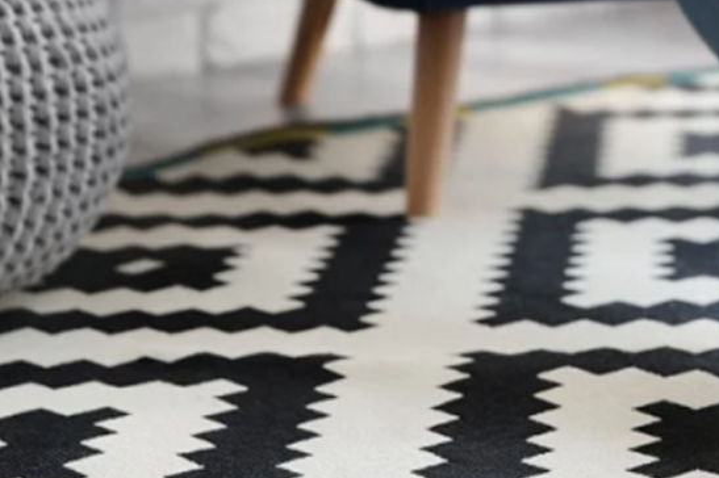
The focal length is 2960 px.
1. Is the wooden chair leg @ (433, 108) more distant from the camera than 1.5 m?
yes
